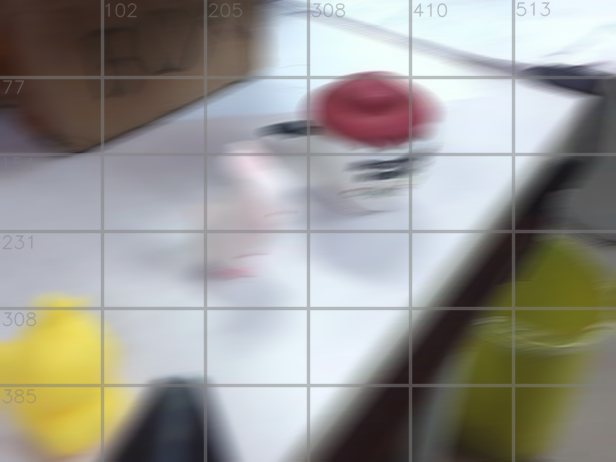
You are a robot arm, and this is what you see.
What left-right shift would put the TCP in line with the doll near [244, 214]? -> That's 7mm to the right.
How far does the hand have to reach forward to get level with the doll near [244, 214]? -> Still 180mm.
